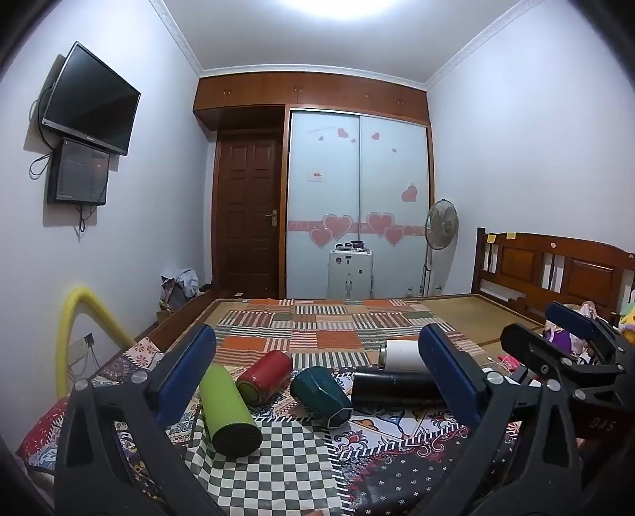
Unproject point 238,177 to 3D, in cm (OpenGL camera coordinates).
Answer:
(-94.2, 92.1, -267.4)

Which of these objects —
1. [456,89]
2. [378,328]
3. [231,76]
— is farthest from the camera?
[231,76]

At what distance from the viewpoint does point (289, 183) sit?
219.0 centimetres

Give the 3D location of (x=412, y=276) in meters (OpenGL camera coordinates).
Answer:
(0.959, -0.215, -2.351)

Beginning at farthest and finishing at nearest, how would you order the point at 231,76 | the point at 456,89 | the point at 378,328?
the point at 231,76 > the point at 456,89 > the point at 378,328

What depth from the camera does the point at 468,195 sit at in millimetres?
1699

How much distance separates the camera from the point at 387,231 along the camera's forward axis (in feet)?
7.52

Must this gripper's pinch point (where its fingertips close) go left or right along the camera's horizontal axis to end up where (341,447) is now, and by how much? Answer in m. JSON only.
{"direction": "right", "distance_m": 0.031}

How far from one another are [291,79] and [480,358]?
266.3 cm

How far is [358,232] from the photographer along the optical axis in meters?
2.28

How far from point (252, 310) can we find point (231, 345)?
414 mm

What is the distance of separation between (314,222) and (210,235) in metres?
1.34

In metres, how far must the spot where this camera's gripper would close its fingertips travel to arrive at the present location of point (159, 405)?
0.09

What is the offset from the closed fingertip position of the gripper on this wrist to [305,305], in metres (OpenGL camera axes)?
(-0.074, -0.251, -1.258)

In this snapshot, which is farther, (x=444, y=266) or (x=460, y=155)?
(x=444, y=266)

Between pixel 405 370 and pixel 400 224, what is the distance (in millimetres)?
2105

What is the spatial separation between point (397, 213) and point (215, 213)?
2.04 m

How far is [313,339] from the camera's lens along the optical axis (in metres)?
0.96

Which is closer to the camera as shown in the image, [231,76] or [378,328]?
[378,328]

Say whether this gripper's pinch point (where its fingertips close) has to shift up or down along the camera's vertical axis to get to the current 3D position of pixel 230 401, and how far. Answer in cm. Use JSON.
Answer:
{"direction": "down", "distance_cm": 15.4}

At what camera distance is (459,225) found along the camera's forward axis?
6.112ft

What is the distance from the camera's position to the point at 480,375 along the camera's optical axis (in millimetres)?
67

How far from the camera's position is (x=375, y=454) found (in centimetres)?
22.7

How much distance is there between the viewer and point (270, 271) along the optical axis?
9.236 feet

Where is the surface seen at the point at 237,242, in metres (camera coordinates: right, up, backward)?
(-0.951, 0.157, -2.760)

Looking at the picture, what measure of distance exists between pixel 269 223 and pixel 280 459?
2.66 m
